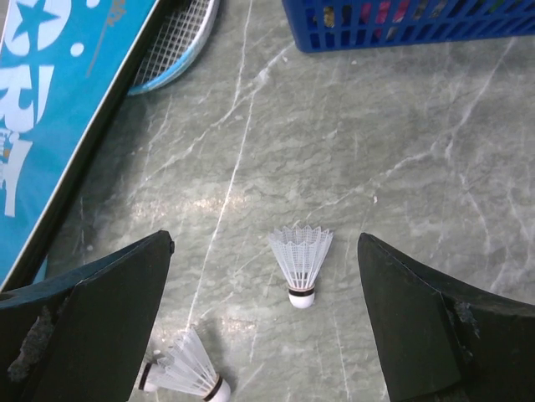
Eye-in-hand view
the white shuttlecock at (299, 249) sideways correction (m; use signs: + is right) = 0.031
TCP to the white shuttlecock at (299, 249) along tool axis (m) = 0.096
